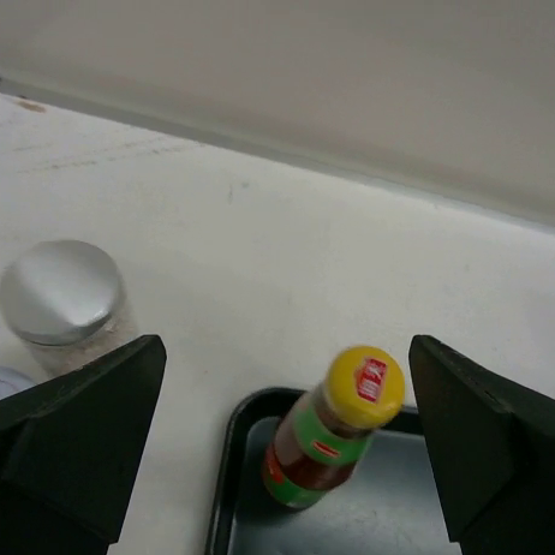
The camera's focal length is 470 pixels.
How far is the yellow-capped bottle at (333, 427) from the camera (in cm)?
22.7
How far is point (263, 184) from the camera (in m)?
0.498
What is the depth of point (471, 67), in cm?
42.9
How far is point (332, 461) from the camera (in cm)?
22.8
